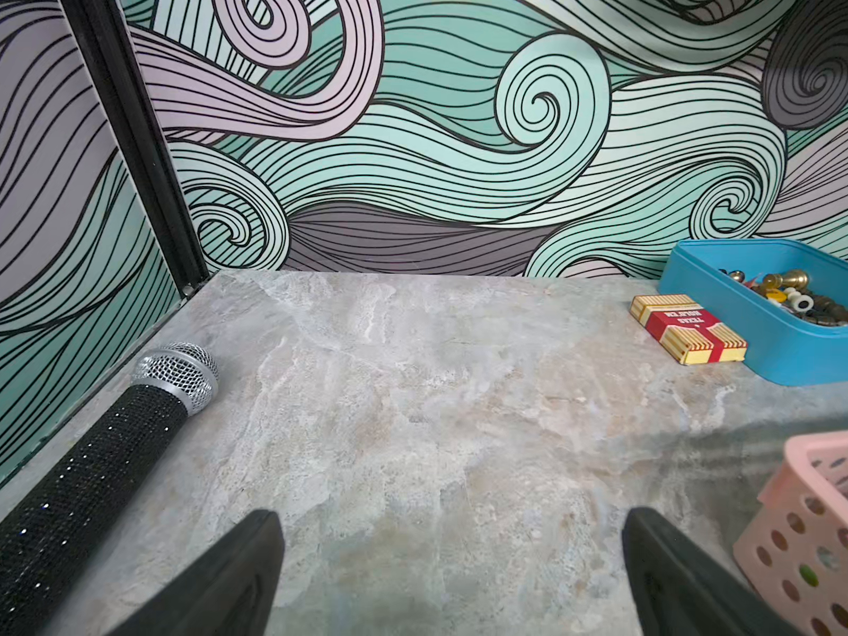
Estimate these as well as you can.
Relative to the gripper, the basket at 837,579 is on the right.
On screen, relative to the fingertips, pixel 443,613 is lower.
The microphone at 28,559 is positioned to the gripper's left.
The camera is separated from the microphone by 15.7 centimeters.
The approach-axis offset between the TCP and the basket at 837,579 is 2.7 centimeters.
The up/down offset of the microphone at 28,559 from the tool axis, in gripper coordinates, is 7.0 centimeters down.
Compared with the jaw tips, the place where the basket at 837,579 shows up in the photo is lower.
